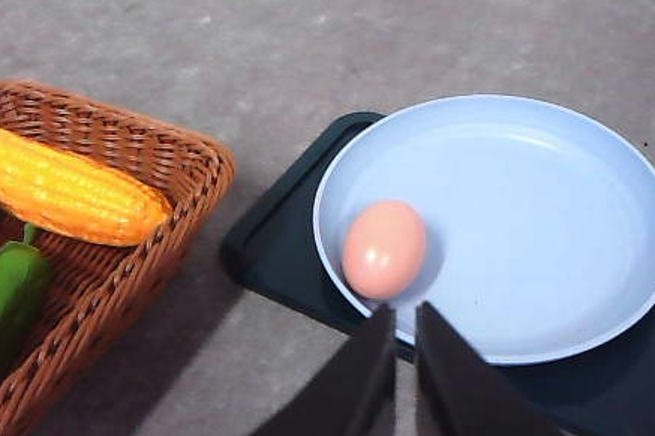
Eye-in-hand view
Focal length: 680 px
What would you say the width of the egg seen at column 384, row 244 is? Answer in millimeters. Roughly 41 mm.
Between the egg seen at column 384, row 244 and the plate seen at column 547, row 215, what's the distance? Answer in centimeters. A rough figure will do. Roughly 11 cm.
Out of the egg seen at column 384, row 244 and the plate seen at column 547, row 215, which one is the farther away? The plate.
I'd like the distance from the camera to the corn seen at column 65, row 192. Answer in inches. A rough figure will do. Roughly 14 in.
